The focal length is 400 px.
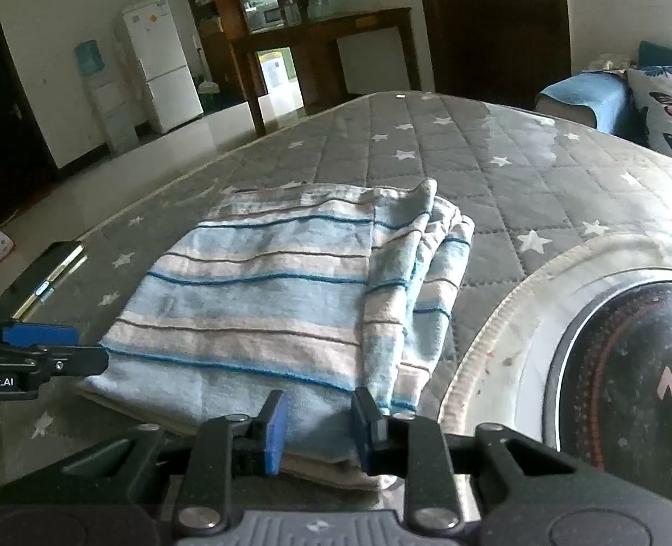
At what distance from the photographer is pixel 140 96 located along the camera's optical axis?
12.114ft

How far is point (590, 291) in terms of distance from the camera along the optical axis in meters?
0.221

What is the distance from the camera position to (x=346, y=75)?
106.20 inches

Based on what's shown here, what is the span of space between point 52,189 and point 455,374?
457.0 centimetres

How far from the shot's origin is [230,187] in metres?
0.437

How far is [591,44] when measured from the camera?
1.328m

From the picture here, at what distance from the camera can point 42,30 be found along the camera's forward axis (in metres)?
2.796

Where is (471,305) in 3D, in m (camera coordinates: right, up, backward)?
(0.081, -0.018, -0.231)

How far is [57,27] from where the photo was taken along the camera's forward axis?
2.893 m

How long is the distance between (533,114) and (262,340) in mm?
491

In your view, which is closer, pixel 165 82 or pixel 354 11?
pixel 354 11

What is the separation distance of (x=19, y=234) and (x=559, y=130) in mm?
3788

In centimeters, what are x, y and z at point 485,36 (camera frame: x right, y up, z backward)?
(85.4, 135.4, -190.6)

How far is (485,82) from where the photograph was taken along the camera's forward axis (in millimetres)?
2054

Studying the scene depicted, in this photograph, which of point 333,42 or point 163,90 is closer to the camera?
point 333,42

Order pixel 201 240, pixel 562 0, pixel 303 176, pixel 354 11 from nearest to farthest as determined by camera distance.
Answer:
pixel 201 240 < pixel 303 176 < pixel 562 0 < pixel 354 11

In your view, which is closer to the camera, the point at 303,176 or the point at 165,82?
the point at 303,176

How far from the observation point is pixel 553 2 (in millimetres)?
1416

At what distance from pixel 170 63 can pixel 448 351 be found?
430.0cm

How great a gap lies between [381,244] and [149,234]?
0.863 feet

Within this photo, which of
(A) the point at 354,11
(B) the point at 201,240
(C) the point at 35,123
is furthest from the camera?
(C) the point at 35,123

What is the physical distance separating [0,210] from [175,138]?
2.087 metres

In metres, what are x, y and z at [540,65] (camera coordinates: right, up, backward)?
(1.065, 1.088, -1.704)
